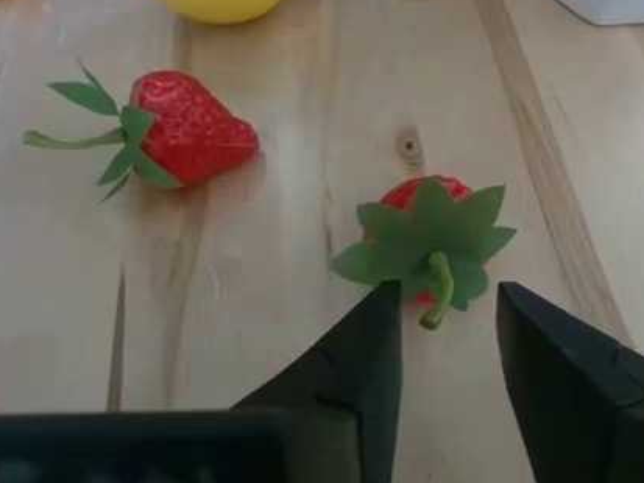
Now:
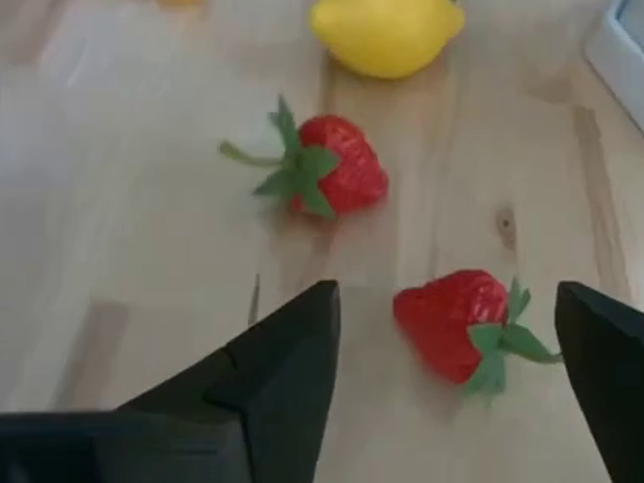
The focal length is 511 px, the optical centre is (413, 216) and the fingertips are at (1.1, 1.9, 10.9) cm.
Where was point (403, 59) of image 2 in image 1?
out of view
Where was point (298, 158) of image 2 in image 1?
[124, 128]
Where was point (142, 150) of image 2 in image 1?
out of view
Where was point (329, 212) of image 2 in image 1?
[174, 181]
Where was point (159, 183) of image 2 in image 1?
out of view
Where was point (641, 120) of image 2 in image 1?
out of view
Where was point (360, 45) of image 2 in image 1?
out of view
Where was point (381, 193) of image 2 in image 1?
[253, 146]
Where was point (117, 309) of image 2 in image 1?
out of view
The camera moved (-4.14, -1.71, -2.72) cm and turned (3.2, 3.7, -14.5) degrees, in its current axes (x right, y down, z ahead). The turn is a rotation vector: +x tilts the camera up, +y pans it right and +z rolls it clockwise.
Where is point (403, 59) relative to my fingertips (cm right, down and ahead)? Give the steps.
Same point in image 1: out of view, so can't triangulate
Depth by eye ≈ 19.2 cm
Right of the camera = (x - centre x) × depth / focal length = (403 - 413) × 19.2 / 511 = -0.4 cm
Down from the camera = (y - centre y) × depth / focal length = (59 - 216) × 19.2 / 511 = -5.9 cm
From the fingertips = (right, down, depth) - fingertips = (-0.4, -5.9, 19.2) - (1.1, 1.9, 10.9) = (-1.5, -7.8, 8.3) cm
Between the fingers? no
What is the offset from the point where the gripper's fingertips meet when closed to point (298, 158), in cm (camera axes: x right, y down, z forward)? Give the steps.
Same point in image 1: (124, 128)
Lens distortion: small
Corrected for the turn = (124, 128) rotated by (-3.2, -3.7, 14.5) degrees = (112, 79)
Parallax in x = 112 - 298 = -186 px
Pixels from centre = 112 - 413 = -301 px
Depth = (focal length × move right - pixels from centre × move ahead) / parallax = (511 × (-4.14) - (-301) × (-2.72)) / (-186) = (-2115.54 - 818.72) / (-186) = -2934.26 / (-186) = 15.8 cm
Right of the camera = (x - centre x) × depth / focal length = (298 - 413) × 15.8 / 511 = -3.6 cm
Down from the camera = (y - centre y) × depth / focal length = (158 - 216) × 15.8 / 511 = -1.8 cm
From the fingertips = (right, down, depth) - fingertips = (-3.6, -1.8, 15.8) - (1.1, 1.9, 10.9) = (-4.7, -3.7, 4.9) cm
Between the fingers? no
